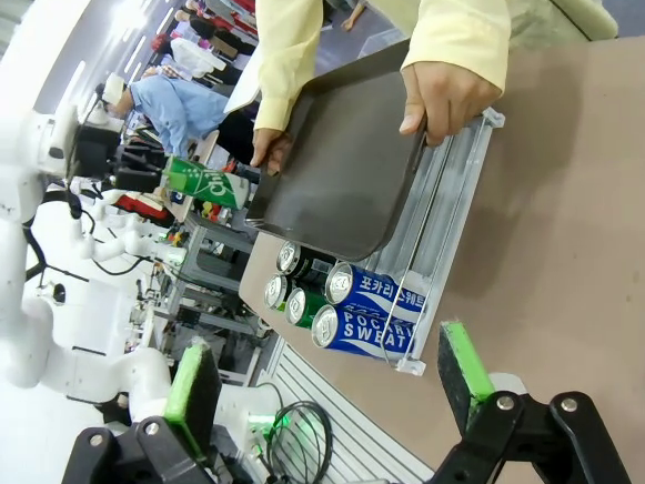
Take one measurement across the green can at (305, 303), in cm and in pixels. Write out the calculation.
True size ≈ 5.1 cm
Opposite edges: (295, 325), (312, 291)
Size in the image = √((312 − 295)² + (325 − 291)²) = 38 px
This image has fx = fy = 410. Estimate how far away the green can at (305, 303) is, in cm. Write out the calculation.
Depth = focal length × true size / size in the image = 410 × 5.1 / 38 = 55.0 cm
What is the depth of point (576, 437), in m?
0.080
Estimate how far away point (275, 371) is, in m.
1.077
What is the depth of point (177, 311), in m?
2.562
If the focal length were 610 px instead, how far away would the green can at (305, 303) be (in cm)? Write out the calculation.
Depth = focal length × true size / size in the image = 610 × 5.1 / 38 = 81.9 cm
